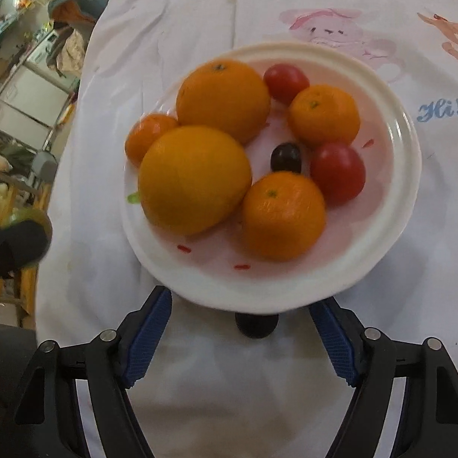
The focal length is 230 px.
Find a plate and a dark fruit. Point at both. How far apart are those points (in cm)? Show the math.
Plate: at (208, 269), depth ≈ 12.6 cm
Dark fruit: at (286, 159), depth ≈ 12.1 cm
Offset across the image ≈ 7.4 cm
Depth offset = 12.6 − 12.1 = 0.5 cm
Distance = √(offset across the image² + depth offset²) = √(7.4² + 0.5²) = 7.4 cm
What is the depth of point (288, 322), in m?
0.116
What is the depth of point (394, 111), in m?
0.103
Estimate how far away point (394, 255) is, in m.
0.103
